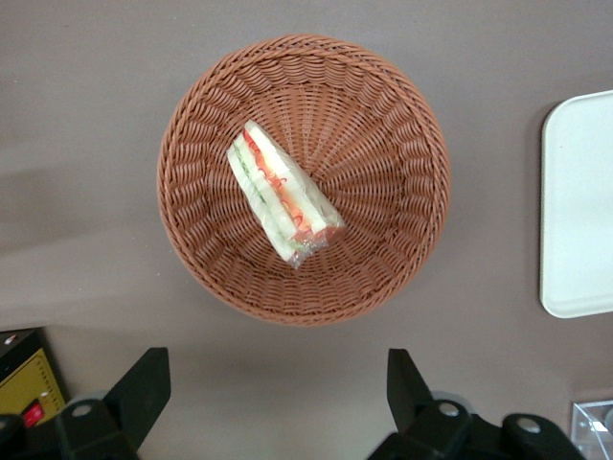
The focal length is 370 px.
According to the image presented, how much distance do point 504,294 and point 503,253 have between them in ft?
0.185

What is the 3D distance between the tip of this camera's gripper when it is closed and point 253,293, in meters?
0.263

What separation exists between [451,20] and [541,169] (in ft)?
0.620

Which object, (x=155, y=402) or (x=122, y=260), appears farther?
(x=122, y=260)

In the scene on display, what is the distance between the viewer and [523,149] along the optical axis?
411mm

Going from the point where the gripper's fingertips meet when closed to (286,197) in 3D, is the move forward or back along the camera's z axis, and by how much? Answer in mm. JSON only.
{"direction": "forward", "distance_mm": 159}

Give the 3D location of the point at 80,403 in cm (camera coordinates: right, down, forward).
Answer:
(-6.6, 4.9, 10.6)

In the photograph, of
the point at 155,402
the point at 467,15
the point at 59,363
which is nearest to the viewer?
the point at 155,402

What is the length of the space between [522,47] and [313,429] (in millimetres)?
539

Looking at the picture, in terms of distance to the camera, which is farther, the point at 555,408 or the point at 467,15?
the point at 555,408

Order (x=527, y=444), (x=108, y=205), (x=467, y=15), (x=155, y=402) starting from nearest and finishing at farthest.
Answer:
(x=527, y=444)
(x=155, y=402)
(x=467, y=15)
(x=108, y=205)

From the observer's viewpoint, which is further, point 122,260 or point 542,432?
point 122,260

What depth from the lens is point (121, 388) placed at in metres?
0.116

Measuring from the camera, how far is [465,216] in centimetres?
43.4

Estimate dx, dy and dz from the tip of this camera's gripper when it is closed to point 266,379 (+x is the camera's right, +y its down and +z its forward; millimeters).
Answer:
(-46, 145, 341)

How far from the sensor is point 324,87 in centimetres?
38.1

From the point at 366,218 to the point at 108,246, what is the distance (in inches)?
12.18

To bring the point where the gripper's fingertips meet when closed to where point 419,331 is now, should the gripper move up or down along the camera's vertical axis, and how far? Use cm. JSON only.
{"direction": "down", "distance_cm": 7.2}

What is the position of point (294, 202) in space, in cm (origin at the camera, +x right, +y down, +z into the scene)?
(-1.2, -2.8, 31.7)

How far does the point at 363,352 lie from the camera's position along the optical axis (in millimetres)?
491

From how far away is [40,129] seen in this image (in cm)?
40.5

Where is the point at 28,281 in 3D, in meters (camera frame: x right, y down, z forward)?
(-0.350, 0.058, 0.460)

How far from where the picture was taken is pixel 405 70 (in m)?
0.387

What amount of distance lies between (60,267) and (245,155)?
0.286m

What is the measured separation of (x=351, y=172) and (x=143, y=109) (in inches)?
9.24

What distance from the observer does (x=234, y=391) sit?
510mm

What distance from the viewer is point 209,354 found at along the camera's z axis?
19.35 inches
